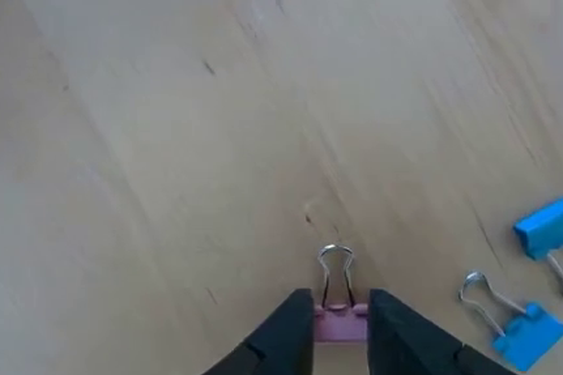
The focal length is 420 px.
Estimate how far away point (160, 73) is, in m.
0.105
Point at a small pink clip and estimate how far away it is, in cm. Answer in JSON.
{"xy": [341, 319], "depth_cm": 10.8}
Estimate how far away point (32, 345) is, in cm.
11.5
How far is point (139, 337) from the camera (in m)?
0.112
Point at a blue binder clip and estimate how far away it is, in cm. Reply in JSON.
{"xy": [533, 332], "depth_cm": 10.4}
